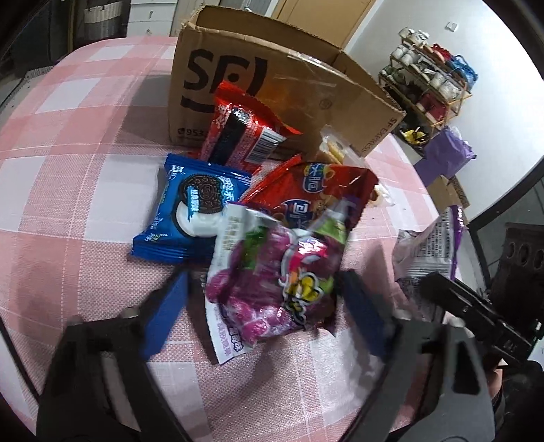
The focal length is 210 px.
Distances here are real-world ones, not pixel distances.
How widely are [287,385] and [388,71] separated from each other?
7.819 feet

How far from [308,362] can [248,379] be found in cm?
4.1

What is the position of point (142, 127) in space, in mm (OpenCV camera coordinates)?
(-115, -82, 150)

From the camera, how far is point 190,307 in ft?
0.35

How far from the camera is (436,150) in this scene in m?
1.19

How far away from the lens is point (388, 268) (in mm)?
187

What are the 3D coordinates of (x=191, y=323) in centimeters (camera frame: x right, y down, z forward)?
(-4.5, 5.8, 10.3)

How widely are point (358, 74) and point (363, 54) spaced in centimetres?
298.1

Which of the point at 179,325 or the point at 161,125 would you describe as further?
the point at 161,125

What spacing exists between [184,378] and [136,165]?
14.7cm

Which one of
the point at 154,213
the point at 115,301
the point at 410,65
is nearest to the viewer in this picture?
the point at 115,301

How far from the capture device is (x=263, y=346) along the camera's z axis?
112 mm

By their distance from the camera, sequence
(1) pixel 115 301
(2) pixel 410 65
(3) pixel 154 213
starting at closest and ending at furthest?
(1) pixel 115 301 < (3) pixel 154 213 < (2) pixel 410 65

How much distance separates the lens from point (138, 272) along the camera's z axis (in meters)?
0.10

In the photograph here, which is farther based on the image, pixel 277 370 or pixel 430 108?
pixel 430 108

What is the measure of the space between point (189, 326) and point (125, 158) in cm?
13.0

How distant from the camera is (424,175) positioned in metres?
1.32

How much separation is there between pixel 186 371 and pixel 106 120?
213mm

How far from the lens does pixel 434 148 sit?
120.0 cm

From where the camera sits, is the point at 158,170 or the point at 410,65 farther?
the point at 410,65

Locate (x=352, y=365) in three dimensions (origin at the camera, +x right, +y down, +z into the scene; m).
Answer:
(0.060, 0.108, 0.124)

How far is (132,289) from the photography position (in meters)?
0.10

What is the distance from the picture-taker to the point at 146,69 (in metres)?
0.20
